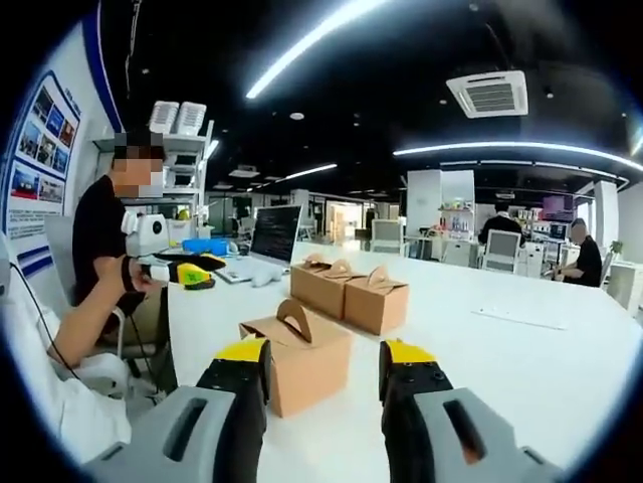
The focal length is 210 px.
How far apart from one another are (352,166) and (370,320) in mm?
5504

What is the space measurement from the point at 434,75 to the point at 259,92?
219.4cm

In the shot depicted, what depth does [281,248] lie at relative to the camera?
847 millimetres

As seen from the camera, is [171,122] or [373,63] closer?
[171,122]

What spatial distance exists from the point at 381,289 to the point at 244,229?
6049mm

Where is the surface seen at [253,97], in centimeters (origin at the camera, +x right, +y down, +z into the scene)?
(-94.5, -192.7, 220.9)

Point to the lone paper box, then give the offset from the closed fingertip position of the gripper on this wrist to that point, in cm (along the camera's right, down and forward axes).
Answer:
(298, 354), offset (-3.6, 5.1, 5.2)

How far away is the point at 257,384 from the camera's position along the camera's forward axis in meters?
0.07

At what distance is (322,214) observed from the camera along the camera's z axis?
5.65 m

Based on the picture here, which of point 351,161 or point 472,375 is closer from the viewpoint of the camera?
point 472,375

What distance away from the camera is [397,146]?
4050mm

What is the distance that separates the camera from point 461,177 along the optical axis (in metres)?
3.46

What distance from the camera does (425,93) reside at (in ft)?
6.86

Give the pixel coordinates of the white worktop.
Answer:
[522, 332]

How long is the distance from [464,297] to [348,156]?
493.3cm

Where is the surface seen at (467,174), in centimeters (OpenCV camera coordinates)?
(285.0, -134.7, 335.6)

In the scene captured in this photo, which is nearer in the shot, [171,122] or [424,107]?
[171,122]

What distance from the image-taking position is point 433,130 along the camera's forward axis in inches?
120.63

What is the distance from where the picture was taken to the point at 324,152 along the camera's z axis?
15.503 feet
